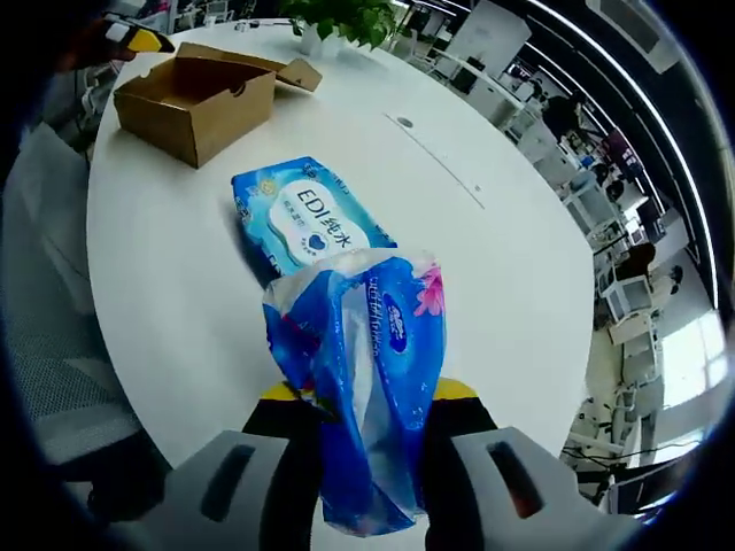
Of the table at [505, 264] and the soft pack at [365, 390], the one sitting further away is the table.
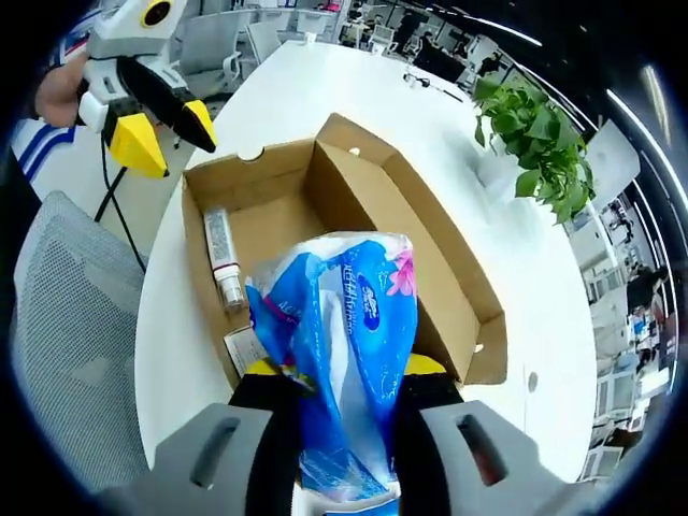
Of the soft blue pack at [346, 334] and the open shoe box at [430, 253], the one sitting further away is the open shoe box.
